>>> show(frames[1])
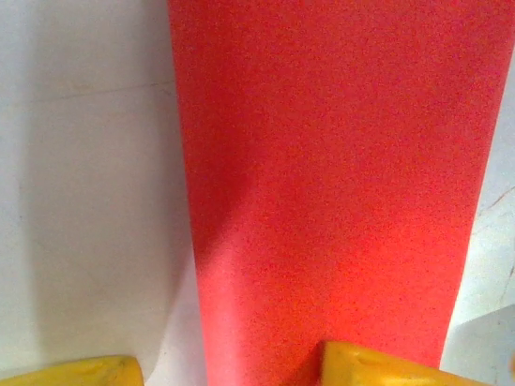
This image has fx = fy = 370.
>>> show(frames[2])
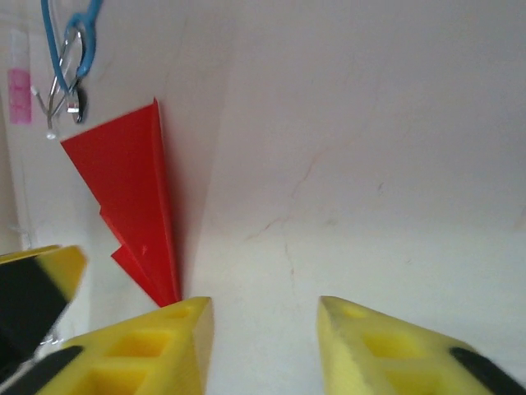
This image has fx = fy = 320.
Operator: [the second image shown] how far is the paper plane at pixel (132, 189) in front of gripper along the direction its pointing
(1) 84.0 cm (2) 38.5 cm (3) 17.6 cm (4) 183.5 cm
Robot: 3
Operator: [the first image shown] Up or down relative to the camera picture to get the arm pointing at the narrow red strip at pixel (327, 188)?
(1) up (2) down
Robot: 1
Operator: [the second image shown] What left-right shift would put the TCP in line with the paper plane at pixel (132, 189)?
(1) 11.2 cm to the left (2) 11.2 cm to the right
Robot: 1
